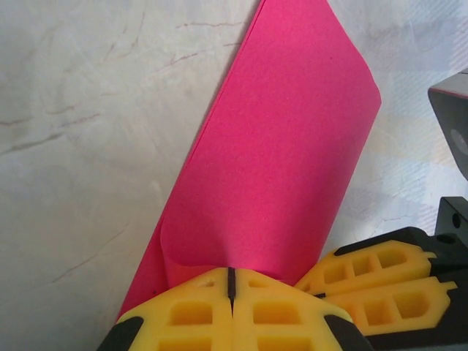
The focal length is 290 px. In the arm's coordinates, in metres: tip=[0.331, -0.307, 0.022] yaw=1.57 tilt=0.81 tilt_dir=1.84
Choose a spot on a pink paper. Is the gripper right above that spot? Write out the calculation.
Pink paper: pixel (257, 195)
Spot straight below the gripper: (224, 280)
Error right in the picture: about 0.015 m
Error up in the picture: about 0.026 m
Picture right, in the arm's axes = (cos(yaw), sin(yaw)) = (cos(1.57), sin(1.57)) = (0.001, 1.000)
Picture up, in the arm's axes = (-sin(yaw), cos(yaw)) = (-1.000, 0.001)
Move = error right * picture right + error up * picture up = 0.015 * (0.001, 1.000) + 0.026 * (-1.000, 0.001) = (-0.026, 0.015) m
New position = tip + move = (0.331, -0.307) + (-0.026, 0.015) = (0.305, -0.292) m
Length of the move = sqrt((-0.026)^2 + 0.015^2) = 0.030 m
Lined up (within 0.02 m)? 0.030 >= 0.02, so no
